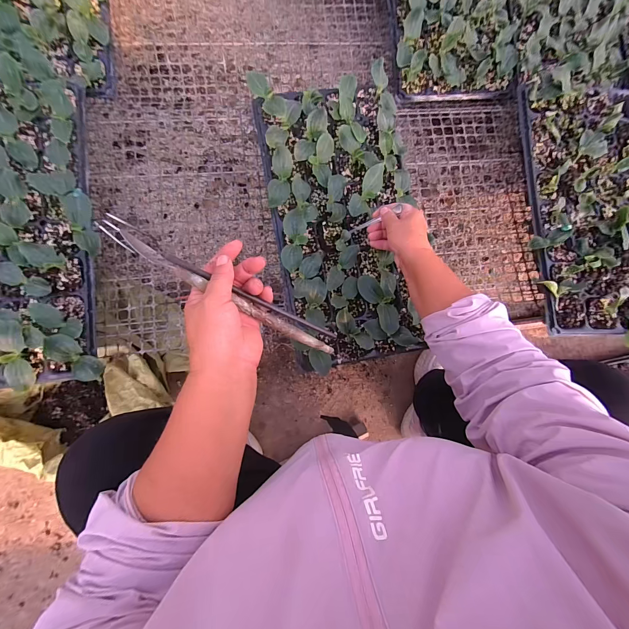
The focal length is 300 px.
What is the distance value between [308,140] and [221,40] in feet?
2.238

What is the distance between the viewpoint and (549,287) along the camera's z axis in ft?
1.716

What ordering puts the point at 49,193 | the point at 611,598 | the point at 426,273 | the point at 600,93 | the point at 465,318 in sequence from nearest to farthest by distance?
the point at 611,598
the point at 465,318
the point at 426,273
the point at 49,193
the point at 600,93

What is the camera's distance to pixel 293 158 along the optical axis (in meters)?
0.509

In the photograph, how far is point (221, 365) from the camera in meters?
0.237

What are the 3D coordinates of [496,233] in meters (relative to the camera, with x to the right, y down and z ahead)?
(0.510, -0.226, 0.840)

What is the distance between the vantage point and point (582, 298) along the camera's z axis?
1.753 ft

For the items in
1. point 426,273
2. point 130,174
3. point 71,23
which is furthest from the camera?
point 130,174

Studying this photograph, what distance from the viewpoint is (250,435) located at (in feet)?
2.208

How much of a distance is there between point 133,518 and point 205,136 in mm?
887

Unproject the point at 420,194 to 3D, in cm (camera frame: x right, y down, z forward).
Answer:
(29.3, -33.3, 83.2)

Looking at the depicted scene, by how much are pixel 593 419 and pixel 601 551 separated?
111 millimetres

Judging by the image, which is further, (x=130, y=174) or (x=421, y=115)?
(x=421, y=115)

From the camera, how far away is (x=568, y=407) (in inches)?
9.18

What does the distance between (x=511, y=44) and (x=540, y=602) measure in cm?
87.7

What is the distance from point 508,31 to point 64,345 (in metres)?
0.993

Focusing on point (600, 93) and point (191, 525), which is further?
point (600, 93)

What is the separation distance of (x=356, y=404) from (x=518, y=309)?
476mm

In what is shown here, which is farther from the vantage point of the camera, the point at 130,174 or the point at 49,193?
the point at 130,174

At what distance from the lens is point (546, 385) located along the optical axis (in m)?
0.263

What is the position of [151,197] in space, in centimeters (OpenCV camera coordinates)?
(-41.5, -29.7, 76.4)

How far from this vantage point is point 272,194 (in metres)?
0.491

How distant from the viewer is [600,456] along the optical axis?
190 mm
